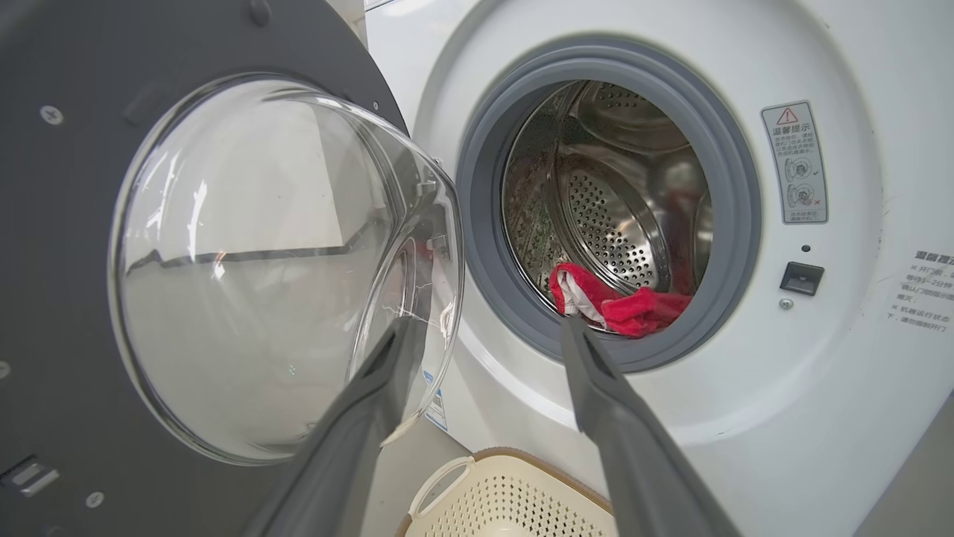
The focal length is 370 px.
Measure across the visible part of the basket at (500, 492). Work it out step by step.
True size ≈ 23.2 cm
Opposite edges: (418, 492), (595, 492)
Size in the image = 595 - 418 = 177 px
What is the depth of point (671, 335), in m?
0.349
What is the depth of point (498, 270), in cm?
53.5
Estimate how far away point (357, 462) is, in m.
0.070
